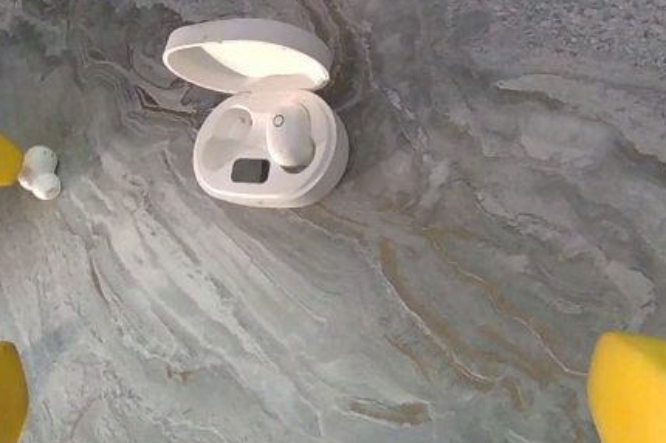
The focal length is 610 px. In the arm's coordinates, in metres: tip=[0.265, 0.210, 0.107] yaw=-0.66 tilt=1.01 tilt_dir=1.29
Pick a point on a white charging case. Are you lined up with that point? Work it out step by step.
White charging case: at (262, 61)
Spot straight below the gripper: (478, 394)
Error right in the picture ≈ -0.043 m
Error up in the picture ≈ 0.100 m
Picture right, in the arm's axes = (cos(yaw), sin(yaw)) = (cos(-0.66), sin(-0.66)) = (0.790, -0.613)
Picture up, in the arm's axes = (-sin(yaw), cos(yaw)) = (0.613, 0.790)
Move = error right × picture right + error up × picture up = -0.043 × (0.790, -0.613) + 0.100 × (0.613, 0.790) = (0.027, 0.105) m
New position = tip + move = (0.265, 0.210) + (0.027, 0.105) = (0.292, 0.315) m
Length of the move = √(0.027² + 0.105²) = 0.108 m
Lined up (within 0.02 m)? 0.108 ≥ 0.02, so no
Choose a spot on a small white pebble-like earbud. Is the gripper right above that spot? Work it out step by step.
Small white pebble-like earbud: at (39, 177)
Spot straight below the gripper: (478, 394)
Error right in the picture ≈ -0.186 m
Error up in the picture ≈ 0.101 m
Picture right, in the arm's axes = (cos(yaw), sin(yaw)) = (cos(-0.66), sin(-0.66)) = (0.790, -0.613)
Picture up, in the arm's axes = (-sin(yaw), cos(yaw)) = (0.613, 0.790)
Move = error right × picture right + error up × picture up = -0.186 × (0.790, -0.613) + 0.101 × (0.613, 0.790) = (-0.085, 0.194) m
New position = tip + move = (0.265, 0.210) + (-0.085, 0.194) = (0.180, 0.404) m
Length of the move = √((-0.085)² + 0.194²) = 0.212 m
Lined up (within 0.02 m)? 0.212 ≥ 0.02, so no
